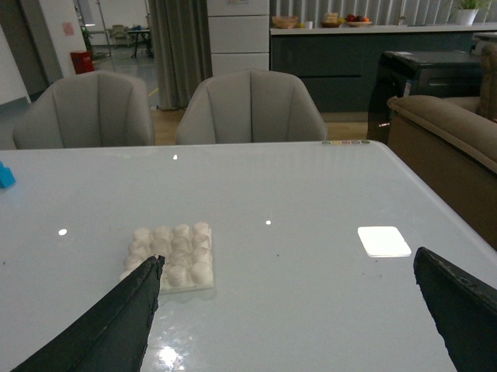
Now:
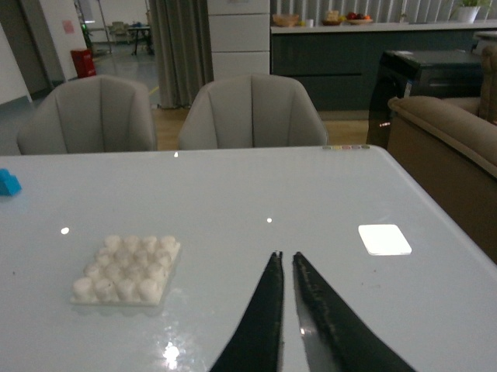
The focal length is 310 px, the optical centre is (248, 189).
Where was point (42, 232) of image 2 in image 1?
[35, 224]
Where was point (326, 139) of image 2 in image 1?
[325, 135]
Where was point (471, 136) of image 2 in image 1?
[472, 133]
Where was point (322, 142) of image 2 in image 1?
[322, 137]
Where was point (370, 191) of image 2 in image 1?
[371, 185]
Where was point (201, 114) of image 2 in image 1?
[199, 109]
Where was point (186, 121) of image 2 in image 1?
[185, 116]
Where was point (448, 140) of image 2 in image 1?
[448, 138]
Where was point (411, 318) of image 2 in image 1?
[415, 308]
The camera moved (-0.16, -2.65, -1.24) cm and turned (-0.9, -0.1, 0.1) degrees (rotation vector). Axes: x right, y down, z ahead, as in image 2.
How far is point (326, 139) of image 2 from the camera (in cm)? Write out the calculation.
Match in image 1: (325, 135)
Lens distortion: small
With the camera's turn undone = (325, 135) rotated by (0.9, 0.1, -0.1) degrees = (326, 130)
Parallax in y = 130 - 139 = -9 px, too small to triangulate
Depth by eye: about 90.1 cm
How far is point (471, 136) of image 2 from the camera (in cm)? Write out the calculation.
Match in image 1: (472, 133)
Lens distortion: small
With the camera's turn undone = (472, 133) rotated by (0.9, 0.1, -0.1) degrees = (473, 127)
Parallax in y = 127 - 136 = -9 px, too small to triangulate
Depth by eye: about 102.2 cm
